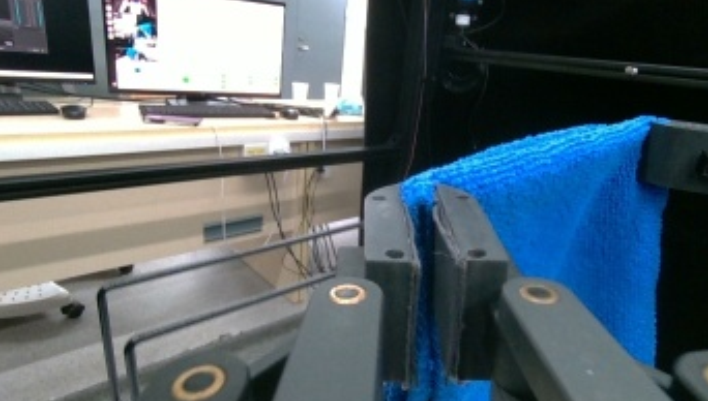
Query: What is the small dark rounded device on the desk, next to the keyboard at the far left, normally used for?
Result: It is a mouse, used to move the pointer and click on things on a computer screen.
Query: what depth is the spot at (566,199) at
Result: approx. 15.6 cm
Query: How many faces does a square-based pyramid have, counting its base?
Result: Five faces
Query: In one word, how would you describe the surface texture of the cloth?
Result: Fuzzy
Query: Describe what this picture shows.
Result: A dark gripper pinches a blue towel that is also held up at the right, with a desk, monitors and cables in the background.
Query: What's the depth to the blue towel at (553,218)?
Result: approx. 15.3 cm
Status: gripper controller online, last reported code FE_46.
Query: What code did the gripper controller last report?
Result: FE_46
